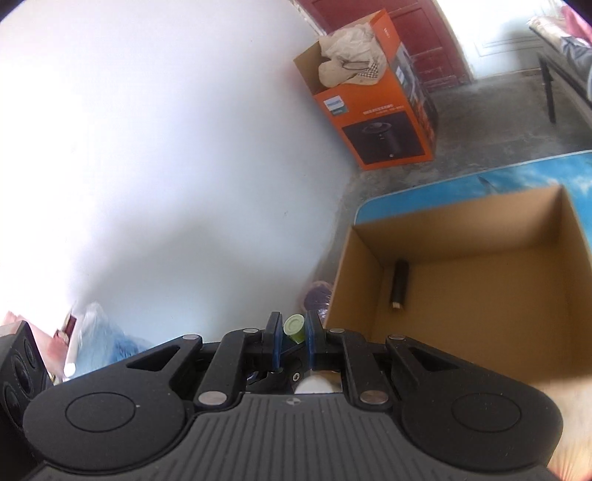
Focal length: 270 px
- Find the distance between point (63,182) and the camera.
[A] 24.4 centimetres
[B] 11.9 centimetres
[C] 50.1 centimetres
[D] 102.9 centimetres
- [C] 50.1 centimetres
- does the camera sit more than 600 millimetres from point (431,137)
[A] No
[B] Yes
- [B] Yes
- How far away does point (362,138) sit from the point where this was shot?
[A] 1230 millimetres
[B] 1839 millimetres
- [A] 1230 millimetres
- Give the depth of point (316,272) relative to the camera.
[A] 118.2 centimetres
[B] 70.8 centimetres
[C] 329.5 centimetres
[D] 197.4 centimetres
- [A] 118.2 centimetres
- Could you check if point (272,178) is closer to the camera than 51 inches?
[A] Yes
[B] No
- [A] Yes
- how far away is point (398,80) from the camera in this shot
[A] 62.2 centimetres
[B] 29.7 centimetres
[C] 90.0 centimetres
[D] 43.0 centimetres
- [C] 90.0 centimetres
